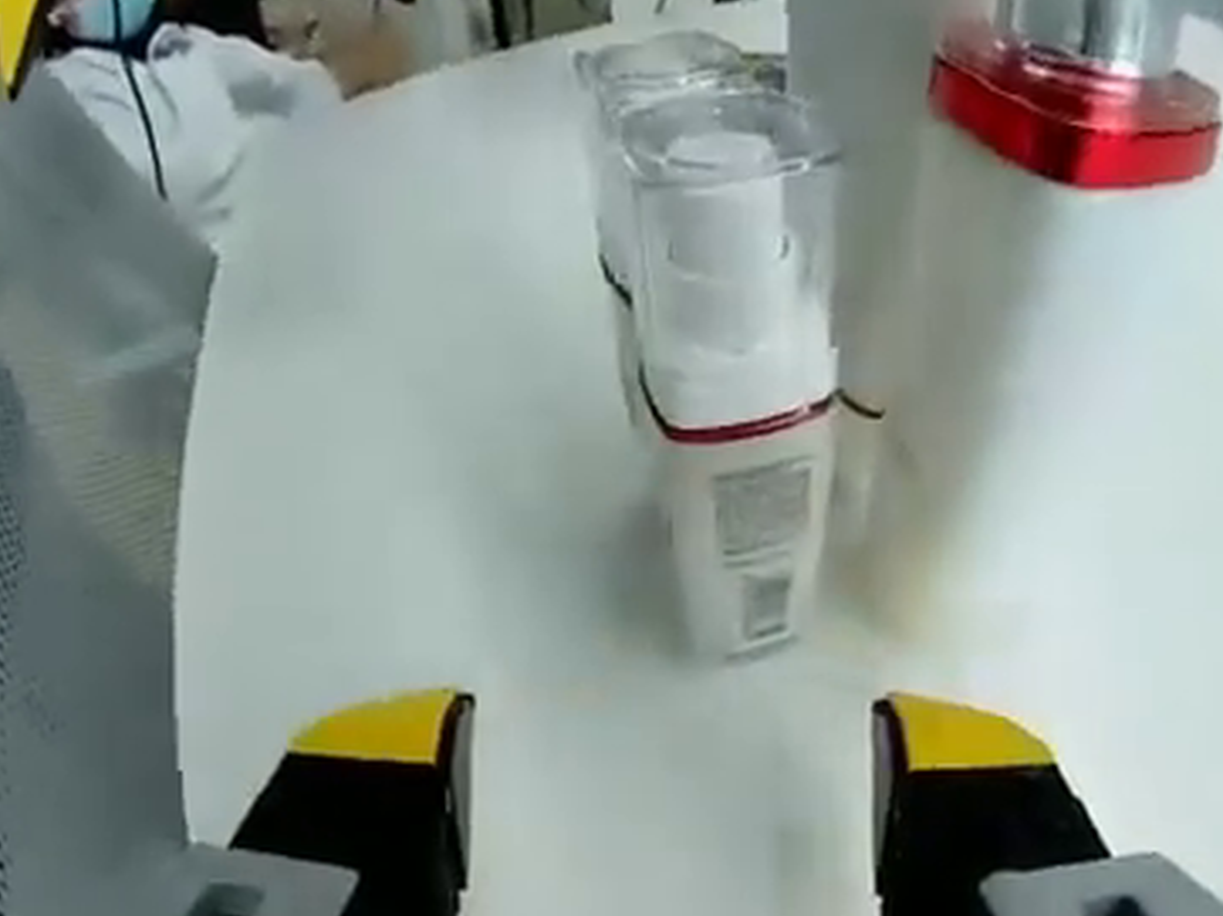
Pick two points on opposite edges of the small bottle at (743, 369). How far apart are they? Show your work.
Actual span ~ 2.8 cm
Opposite edges: (640, 378), (832, 363)
Apparent span = sqrt((832 - 640)**2 + (378 - 363)**2) = 193 px
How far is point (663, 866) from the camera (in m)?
0.123
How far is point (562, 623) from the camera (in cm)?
17.1
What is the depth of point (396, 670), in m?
0.163
